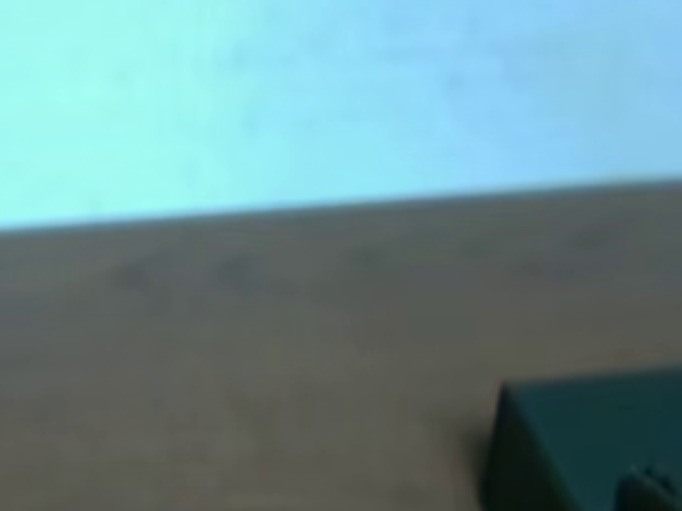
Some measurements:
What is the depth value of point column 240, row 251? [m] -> Estimated at 0.599 metres.
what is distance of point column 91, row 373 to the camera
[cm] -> Maybe 45.5 centimetres.
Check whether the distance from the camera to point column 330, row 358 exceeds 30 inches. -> no
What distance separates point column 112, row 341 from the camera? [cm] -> Somewhere near 48.6 centimetres.
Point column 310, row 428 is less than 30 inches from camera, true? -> yes
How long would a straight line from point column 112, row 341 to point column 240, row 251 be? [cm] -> roughly 14.8 centimetres
